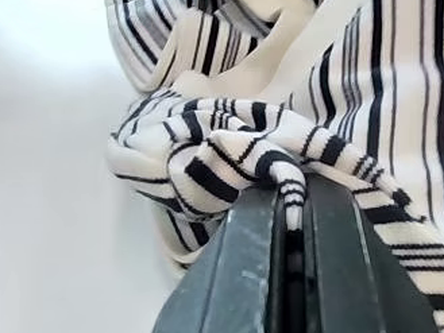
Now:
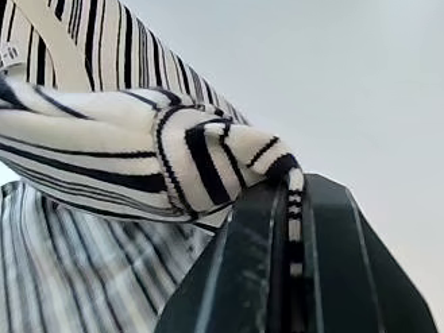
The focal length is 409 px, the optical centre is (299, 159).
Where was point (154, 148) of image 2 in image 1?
moved
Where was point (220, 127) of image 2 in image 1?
moved
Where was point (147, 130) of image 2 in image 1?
moved
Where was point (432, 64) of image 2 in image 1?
out of view
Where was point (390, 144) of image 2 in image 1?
out of view
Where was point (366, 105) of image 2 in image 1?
out of view
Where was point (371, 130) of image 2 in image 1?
out of view
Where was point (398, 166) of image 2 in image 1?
out of view
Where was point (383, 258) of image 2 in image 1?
on the gripper
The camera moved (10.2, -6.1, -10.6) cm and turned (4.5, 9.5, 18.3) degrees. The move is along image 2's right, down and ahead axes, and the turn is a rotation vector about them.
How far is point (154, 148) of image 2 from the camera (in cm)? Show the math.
Same point in image 1: it moved, so can't triangulate
Depth by eye ≈ 9.1 cm
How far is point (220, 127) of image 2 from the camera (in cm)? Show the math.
Same point in image 1: it moved, so can't triangulate
Depth by eye ≈ 9.1 cm
